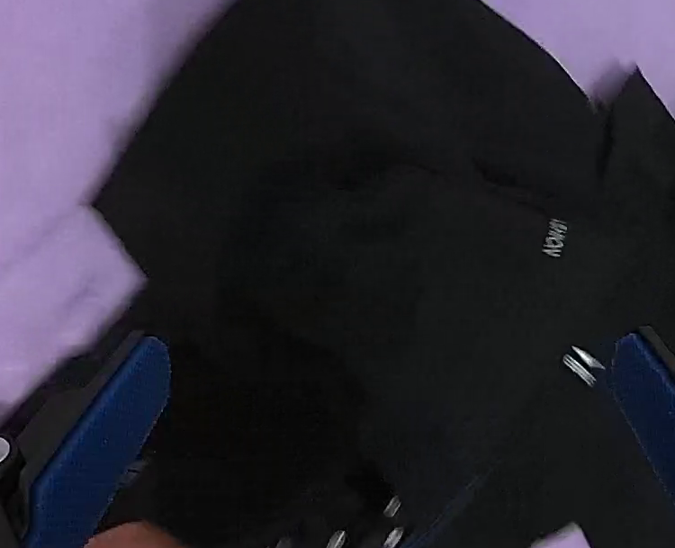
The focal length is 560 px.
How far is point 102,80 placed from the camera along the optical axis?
332 mm

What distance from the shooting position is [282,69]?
1.098 ft

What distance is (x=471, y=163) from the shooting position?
0.386m

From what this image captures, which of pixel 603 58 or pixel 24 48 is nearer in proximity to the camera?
pixel 24 48

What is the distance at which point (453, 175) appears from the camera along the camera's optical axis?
1.239ft

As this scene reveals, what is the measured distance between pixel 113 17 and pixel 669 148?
483 mm

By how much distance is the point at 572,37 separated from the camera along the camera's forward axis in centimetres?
41.8

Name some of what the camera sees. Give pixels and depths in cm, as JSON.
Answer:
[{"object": "jacket", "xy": [402, 140], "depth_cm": 36.8}]

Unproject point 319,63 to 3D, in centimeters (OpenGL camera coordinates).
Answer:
(-1.3, 13.5, -34.0)

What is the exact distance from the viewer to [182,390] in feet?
1.295

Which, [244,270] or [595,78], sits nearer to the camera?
[244,270]

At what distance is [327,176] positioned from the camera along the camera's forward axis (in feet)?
1.177

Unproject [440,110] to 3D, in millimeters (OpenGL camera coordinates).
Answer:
(73, 115, -375)

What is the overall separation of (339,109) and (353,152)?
1.19 inches

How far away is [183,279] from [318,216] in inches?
4.09

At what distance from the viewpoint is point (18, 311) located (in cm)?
36.6

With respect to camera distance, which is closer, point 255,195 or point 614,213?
point 255,195

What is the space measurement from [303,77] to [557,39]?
236 millimetres
